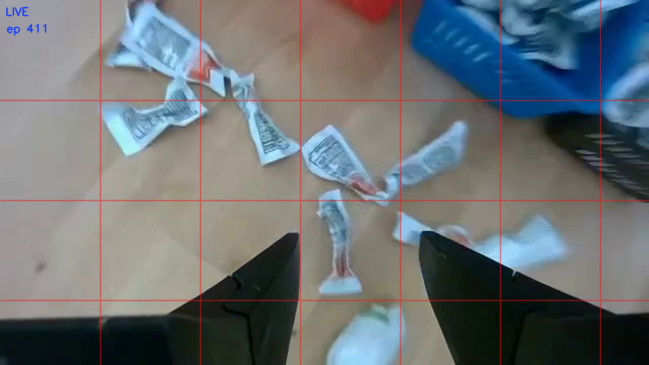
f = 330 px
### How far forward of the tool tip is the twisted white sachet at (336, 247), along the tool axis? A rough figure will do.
73 mm.

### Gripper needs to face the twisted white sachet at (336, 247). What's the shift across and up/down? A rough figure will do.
4 mm to the left / 44 mm down.

